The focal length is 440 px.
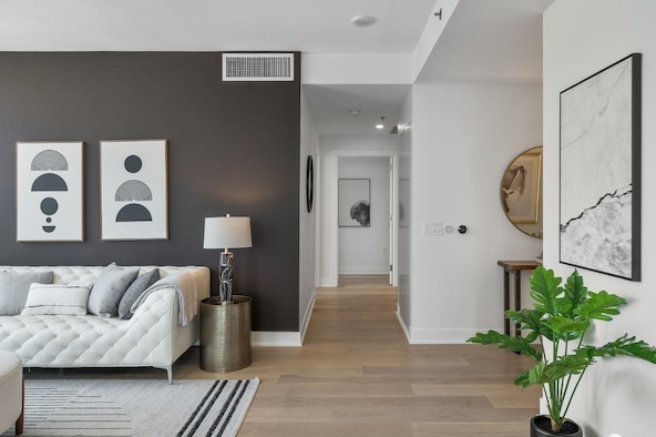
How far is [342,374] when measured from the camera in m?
3.35

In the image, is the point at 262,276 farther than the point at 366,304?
No

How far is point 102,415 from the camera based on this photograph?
2646 millimetres

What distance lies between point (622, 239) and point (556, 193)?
623mm

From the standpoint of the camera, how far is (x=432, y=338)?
4164 mm

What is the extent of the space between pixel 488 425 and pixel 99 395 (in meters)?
2.49

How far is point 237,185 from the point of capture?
13.3 ft

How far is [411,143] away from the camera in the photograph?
4.23 metres

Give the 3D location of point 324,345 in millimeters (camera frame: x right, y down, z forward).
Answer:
(-37, 1180, 4097)

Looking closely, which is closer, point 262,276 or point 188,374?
point 188,374

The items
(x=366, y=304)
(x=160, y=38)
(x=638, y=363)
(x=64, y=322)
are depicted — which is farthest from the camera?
(x=366, y=304)

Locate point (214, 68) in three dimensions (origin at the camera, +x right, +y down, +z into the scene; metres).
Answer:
(-1.05, -1.39, 4.06)

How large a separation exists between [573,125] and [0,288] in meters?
4.14

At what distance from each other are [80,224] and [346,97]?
112 inches

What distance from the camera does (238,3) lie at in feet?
10.3

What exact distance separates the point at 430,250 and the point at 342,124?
2.62 meters

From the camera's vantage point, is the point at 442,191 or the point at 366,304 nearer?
the point at 442,191

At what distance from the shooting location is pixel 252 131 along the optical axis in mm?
4076

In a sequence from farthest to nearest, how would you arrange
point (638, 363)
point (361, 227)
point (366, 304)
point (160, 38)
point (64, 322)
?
point (361, 227)
point (366, 304)
point (160, 38)
point (64, 322)
point (638, 363)

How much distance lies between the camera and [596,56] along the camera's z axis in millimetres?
2030

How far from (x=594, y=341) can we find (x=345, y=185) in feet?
23.3

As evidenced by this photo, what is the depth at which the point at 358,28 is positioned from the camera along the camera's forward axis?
3.53m

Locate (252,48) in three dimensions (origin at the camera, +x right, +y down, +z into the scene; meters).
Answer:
(-0.69, -1.55, 3.99)
